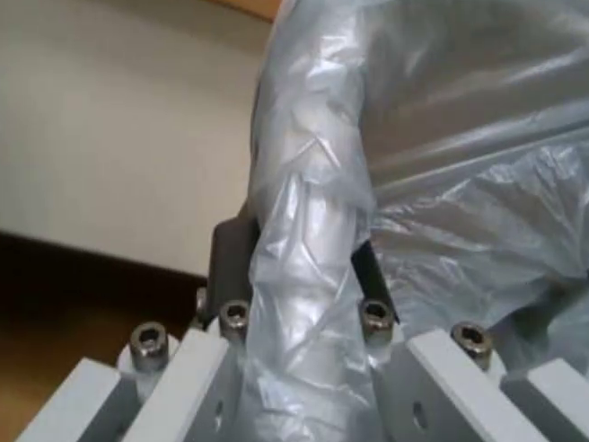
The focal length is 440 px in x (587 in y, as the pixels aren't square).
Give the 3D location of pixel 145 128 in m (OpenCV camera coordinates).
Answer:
(-0.091, -0.042, 0.257)

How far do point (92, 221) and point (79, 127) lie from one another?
0.167 ft

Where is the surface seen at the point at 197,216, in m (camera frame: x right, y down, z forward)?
(-0.066, -0.003, 0.289)

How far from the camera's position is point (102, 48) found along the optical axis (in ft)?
0.763

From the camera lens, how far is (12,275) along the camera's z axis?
1.705 ft

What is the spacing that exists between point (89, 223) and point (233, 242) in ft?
0.645

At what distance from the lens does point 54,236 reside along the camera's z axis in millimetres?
275

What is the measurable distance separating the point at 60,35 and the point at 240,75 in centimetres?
10.2

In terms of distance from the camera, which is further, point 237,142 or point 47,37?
point 237,142

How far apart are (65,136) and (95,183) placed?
0.029 meters

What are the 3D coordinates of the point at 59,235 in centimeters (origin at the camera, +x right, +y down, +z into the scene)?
(-15.7, 0.8, 27.6)

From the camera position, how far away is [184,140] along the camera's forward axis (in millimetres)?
266

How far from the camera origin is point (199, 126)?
10.38 inches

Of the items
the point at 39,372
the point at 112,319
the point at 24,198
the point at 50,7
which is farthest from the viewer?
the point at 112,319

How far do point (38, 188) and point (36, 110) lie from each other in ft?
0.132

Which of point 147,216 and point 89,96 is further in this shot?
point 147,216

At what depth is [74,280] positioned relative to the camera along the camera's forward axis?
1.822 feet

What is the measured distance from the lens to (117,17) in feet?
0.745

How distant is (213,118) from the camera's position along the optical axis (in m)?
0.263

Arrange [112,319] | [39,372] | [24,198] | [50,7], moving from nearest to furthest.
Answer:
[50,7] → [24,198] → [39,372] → [112,319]

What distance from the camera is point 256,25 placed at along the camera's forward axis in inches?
9.55

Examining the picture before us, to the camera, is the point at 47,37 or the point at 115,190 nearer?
the point at 47,37
